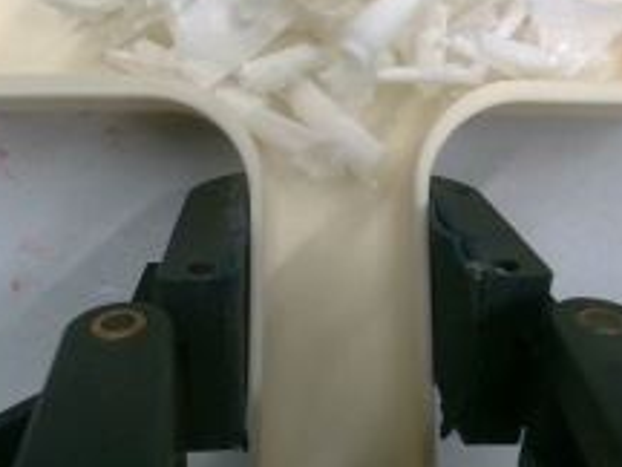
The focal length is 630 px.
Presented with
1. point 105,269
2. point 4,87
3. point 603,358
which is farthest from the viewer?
point 105,269

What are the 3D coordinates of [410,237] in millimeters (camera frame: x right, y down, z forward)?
(14, 1, 92)

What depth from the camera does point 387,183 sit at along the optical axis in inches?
3.85

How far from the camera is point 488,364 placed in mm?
72

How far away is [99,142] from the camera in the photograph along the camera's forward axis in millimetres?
107

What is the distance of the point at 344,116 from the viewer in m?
0.097

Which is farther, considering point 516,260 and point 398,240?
point 398,240

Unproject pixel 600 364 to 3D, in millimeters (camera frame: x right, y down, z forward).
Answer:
(28, 13, 61)

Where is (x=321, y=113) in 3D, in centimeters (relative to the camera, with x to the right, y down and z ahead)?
(0.1, -1.8, 9.7)

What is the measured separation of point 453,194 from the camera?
9.0 cm

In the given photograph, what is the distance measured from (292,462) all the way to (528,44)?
0.242 feet

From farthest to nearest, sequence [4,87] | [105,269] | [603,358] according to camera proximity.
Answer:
[105,269] → [4,87] → [603,358]

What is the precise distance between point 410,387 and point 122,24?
0.071 meters

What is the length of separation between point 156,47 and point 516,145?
6.4 cm

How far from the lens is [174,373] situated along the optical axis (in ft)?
0.195

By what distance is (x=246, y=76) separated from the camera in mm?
96

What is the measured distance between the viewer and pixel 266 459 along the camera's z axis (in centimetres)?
9.1

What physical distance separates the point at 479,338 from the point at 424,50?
48 mm

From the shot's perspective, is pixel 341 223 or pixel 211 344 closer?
pixel 211 344

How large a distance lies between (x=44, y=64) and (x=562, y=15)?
0.082 metres

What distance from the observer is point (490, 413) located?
0.243ft

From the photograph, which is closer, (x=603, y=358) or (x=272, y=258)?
(x=603, y=358)
